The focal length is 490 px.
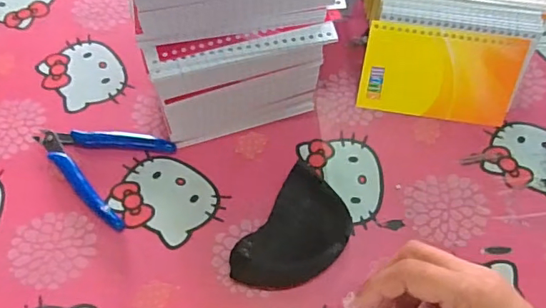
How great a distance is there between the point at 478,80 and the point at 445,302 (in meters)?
0.237

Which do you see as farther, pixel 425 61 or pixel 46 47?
pixel 46 47

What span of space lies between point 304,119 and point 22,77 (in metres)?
0.273

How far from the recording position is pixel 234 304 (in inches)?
14.64

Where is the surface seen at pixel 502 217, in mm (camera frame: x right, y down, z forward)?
(187, 52, 402)

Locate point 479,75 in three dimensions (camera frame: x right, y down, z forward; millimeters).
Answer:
(177, -67, 422)

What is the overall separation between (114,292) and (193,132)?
14.3cm

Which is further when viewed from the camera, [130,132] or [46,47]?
[46,47]

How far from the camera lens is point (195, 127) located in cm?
41.7

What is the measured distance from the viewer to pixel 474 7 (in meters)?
0.416

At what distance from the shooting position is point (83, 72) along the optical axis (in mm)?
476

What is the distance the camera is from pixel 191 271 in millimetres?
383

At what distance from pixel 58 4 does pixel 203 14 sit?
0.273m

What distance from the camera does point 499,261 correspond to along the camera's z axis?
384mm

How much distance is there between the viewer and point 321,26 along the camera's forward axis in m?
0.346

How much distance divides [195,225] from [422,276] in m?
0.201

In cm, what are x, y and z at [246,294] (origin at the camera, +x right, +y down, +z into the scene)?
(-2.0, 10.7, 37.6)

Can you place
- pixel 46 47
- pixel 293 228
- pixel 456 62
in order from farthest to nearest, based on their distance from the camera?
1. pixel 46 47
2. pixel 456 62
3. pixel 293 228

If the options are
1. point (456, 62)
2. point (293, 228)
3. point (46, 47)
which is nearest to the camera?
point (293, 228)

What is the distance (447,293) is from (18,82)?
419 mm

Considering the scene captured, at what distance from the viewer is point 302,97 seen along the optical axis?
1.431 ft

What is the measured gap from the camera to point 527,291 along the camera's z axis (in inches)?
14.77

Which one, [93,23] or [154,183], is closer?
[154,183]
